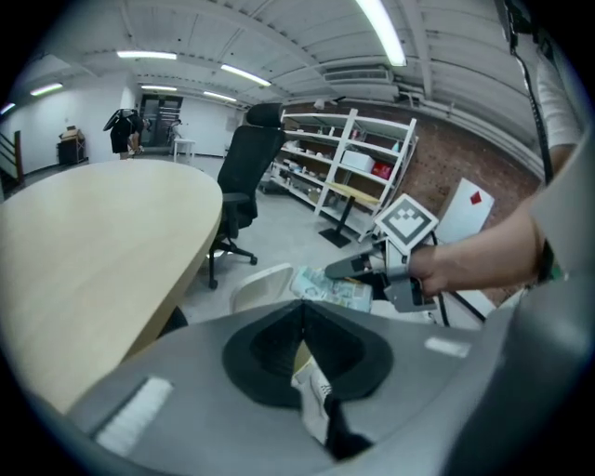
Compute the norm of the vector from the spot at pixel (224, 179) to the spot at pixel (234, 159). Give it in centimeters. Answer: 15.9 cm
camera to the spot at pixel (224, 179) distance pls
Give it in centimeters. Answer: 86.8 cm
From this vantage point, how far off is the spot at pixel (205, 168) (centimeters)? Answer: 327.4 cm
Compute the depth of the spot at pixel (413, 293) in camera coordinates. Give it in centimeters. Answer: 15.4 cm
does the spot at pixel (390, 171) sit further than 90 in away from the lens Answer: No
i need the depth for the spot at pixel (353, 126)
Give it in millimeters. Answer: 1995 mm
